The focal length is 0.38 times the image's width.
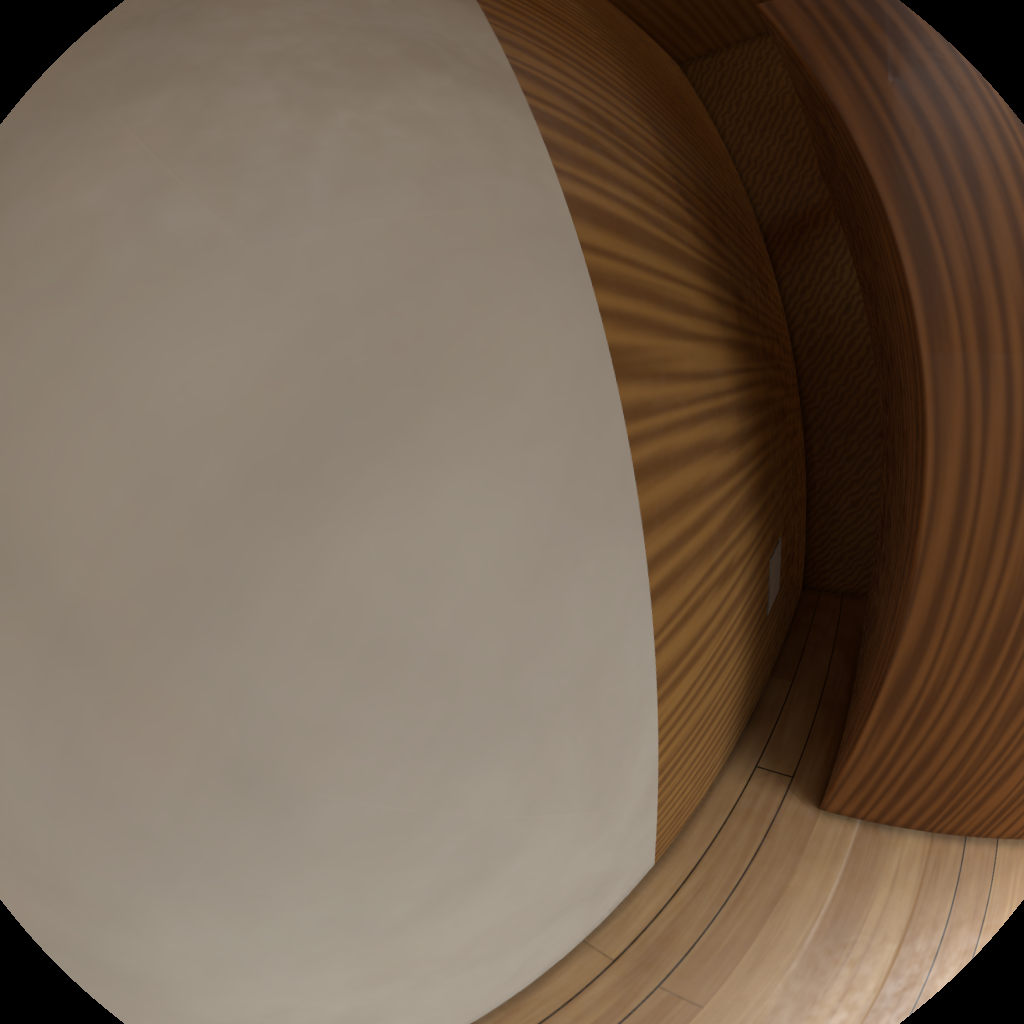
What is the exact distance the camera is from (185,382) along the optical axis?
0.152m

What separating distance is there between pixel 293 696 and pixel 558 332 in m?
0.364

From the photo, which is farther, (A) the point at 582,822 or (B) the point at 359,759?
(A) the point at 582,822

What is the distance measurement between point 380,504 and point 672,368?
0.441m

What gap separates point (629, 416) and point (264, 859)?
1.813ft

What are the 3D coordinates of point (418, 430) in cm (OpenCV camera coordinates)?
(-6.3, -5.5, 25.2)

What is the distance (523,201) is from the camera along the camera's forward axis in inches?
11.71

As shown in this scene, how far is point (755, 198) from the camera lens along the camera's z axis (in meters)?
1.120

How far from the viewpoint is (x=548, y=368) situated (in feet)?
1.074

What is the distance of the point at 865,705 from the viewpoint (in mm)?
592

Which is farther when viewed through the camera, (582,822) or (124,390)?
(582,822)

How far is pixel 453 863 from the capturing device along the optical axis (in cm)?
28.2

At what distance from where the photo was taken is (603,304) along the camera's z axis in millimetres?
379

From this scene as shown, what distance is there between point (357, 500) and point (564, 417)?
201 mm

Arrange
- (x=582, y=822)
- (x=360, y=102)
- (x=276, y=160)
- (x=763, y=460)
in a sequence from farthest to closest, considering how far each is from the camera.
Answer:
(x=763, y=460), (x=582, y=822), (x=360, y=102), (x=276, y=160)

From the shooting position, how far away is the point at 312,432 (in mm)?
206

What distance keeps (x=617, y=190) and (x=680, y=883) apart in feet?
4.947

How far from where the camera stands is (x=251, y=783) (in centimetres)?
17.3

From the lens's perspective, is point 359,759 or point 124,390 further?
point 359,759

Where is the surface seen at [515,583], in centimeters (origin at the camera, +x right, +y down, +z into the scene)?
(0.3, 5.9, 31.5)

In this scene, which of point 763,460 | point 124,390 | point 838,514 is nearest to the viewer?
point 124,390

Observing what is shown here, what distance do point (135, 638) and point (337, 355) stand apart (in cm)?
21.1

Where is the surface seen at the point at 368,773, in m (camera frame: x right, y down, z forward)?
(-0.108, 0.197, 0.231)
